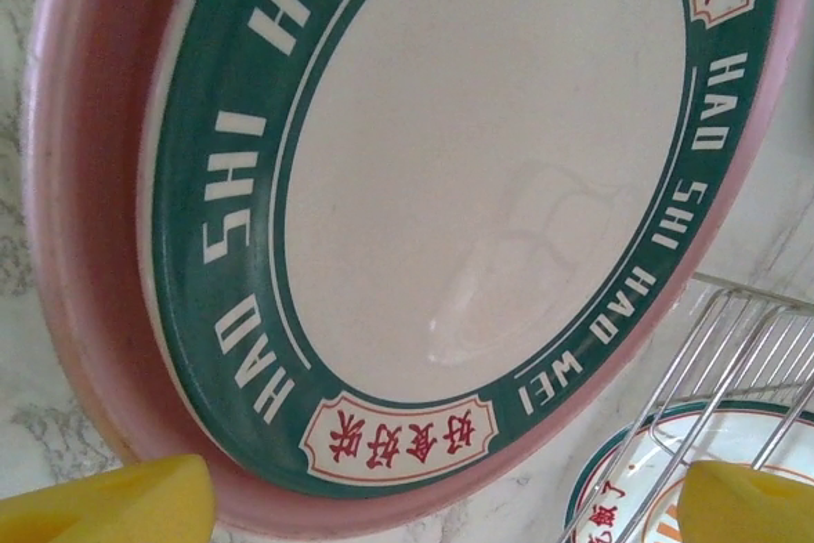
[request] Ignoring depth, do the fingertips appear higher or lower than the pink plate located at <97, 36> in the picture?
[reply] lower
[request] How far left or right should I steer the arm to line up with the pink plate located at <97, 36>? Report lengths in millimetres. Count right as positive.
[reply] -41
